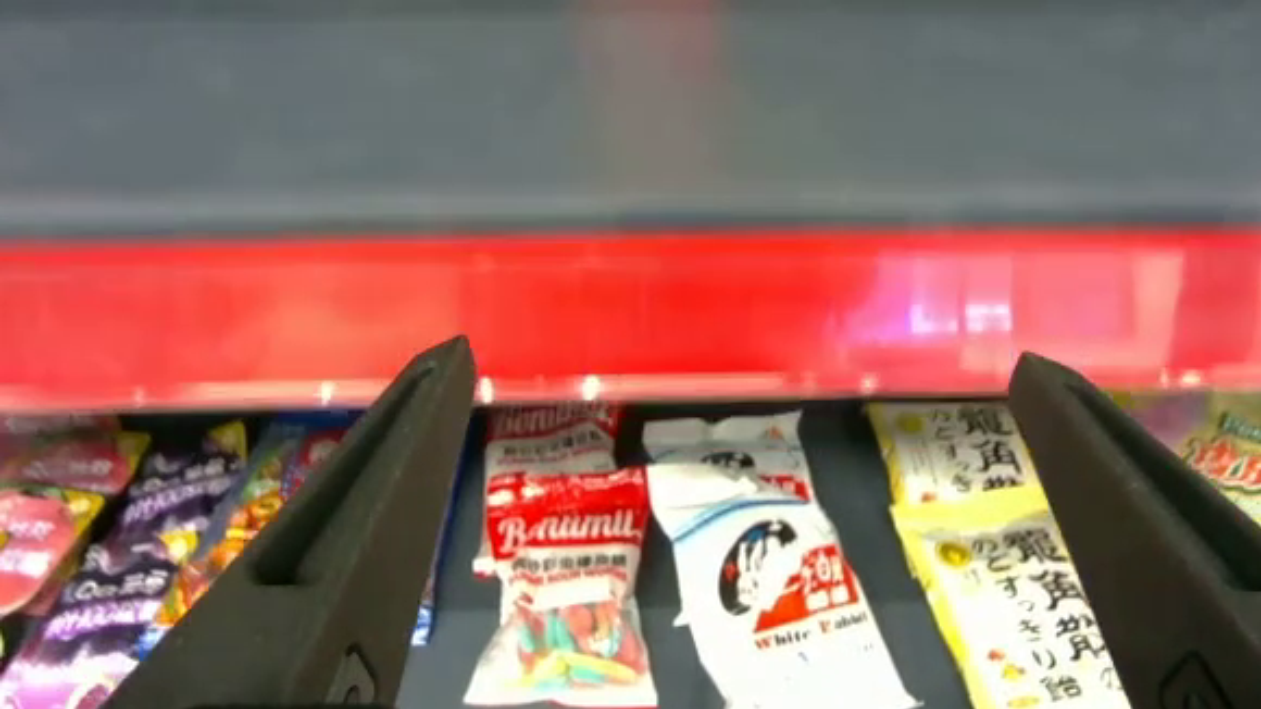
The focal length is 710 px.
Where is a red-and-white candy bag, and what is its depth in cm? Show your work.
Position in the image: (562, 655)
Endpoints: (559, 477), (559, 703)
Size in the image = 703 - 477 = 226 px
Physical size ≈ 16.7 cm
Depth = focal length * physical size / size in the image = 710 * 16.7 / 226 = 52.5 cm
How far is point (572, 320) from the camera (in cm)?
17.0
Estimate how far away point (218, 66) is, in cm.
23.0
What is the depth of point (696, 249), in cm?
16.5
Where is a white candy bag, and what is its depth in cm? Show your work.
Position in the image: (785, 631)
Endpoints: (688, 619), (848, 564)
Size in the image = sqrt((848 - 688)^2 + (619 - 564)^2) = 169 px
Physical size ≈ 12.0 cm
Depth = focal length * physical size / size in the image = 710 * 12.0 / 169 = 50.4 cm
